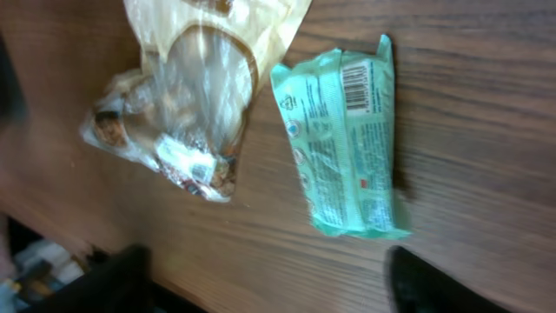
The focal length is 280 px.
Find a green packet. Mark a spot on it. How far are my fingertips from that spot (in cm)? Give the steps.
Where the fingertips would meet: pixel (275, 258), depth ≈ 9.5 cm
Green packet: pixel (334, 90), depth ≈ 17.1 cm
Forward = object depth - fingertip depth = 17.1 - 9.5 = 7.6 cm
Right of the fingertips ≈ 3.6 cm
Down from the fingertips ≈ -7.4 cm
Straight-line distance = √(forward² + right² + down²) = √(7.6² + 3.6² + (-7.4)²) = 11.2 cm
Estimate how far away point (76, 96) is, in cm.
34.3
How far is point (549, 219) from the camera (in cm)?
16.3
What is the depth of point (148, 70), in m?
0.240
